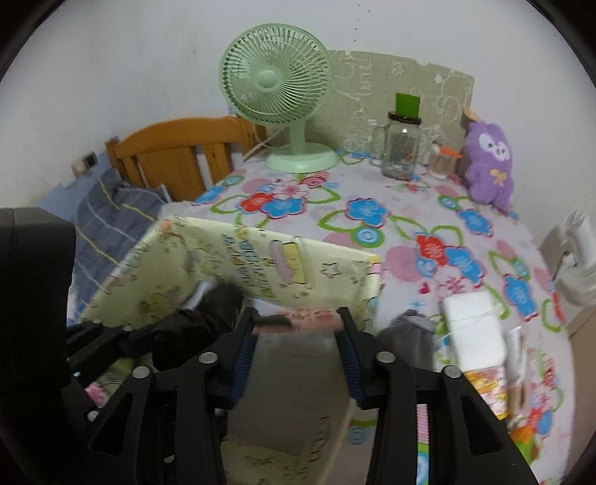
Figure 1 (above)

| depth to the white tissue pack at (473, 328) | 16.9 cm |
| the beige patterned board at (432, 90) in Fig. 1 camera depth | 36.7 cm |
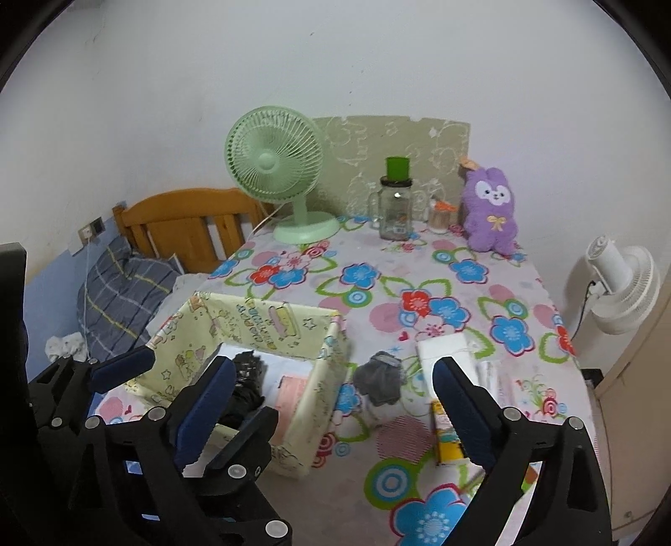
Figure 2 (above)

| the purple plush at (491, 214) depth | 47.8 cm |
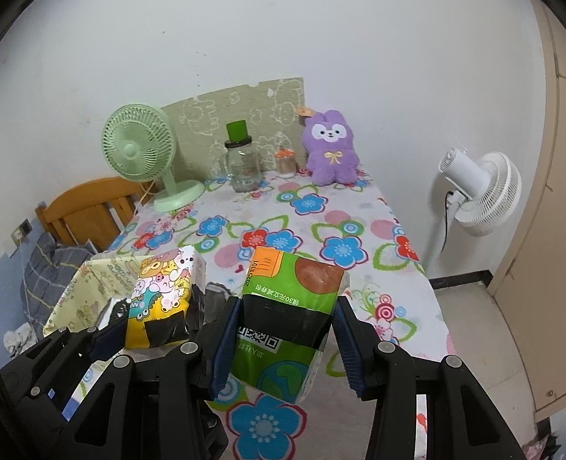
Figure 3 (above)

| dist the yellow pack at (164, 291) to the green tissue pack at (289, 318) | 8.3 cm |
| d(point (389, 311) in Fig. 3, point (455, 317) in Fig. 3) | 103.2 cm |
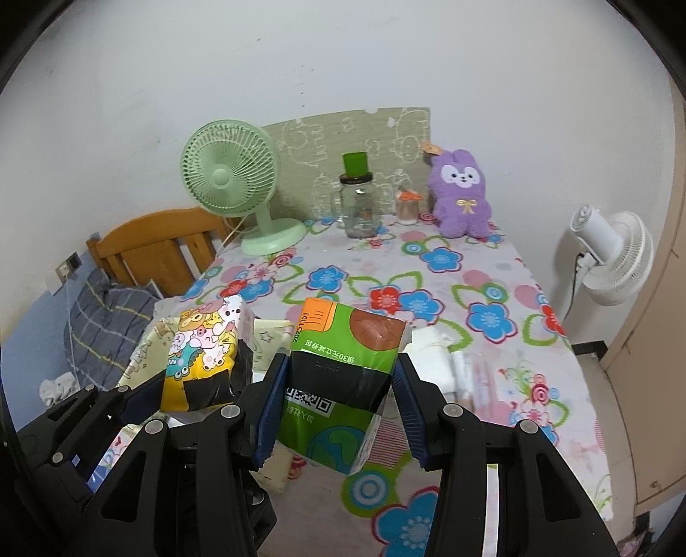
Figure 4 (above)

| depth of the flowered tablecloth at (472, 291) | 38.8 cm |
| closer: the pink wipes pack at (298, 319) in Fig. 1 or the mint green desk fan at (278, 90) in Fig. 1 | the pink wipes pack |
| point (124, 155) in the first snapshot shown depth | 81.8 cm |
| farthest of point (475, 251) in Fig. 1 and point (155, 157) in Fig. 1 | point (155, 157) in Fig. 1 |
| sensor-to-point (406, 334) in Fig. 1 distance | 16.6 cm |
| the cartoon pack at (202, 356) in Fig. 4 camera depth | 12.7 cm |
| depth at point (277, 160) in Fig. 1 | 49.2 cm |
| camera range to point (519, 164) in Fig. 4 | 51.2 cm |
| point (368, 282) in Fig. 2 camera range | 45.6 cm |
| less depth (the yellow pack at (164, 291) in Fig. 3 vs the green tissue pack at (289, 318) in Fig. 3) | the green tissue pack |
